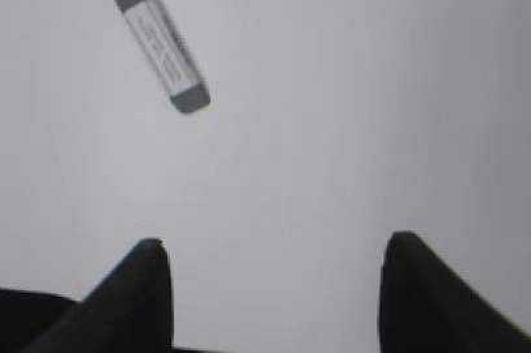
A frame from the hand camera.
my fingertips and the white grey-tipped eraser: how far apart? (Unit: m) No need to be exact. Leave out the unit.

0.20

